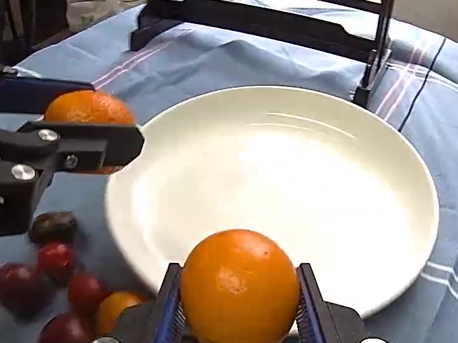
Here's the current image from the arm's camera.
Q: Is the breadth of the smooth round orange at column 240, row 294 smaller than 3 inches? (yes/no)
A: Yes
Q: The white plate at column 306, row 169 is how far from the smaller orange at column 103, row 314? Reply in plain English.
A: About 8.2 inches apart.
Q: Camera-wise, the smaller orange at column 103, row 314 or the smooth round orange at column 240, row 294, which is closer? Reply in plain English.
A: The smooth round orange, by the look of it.
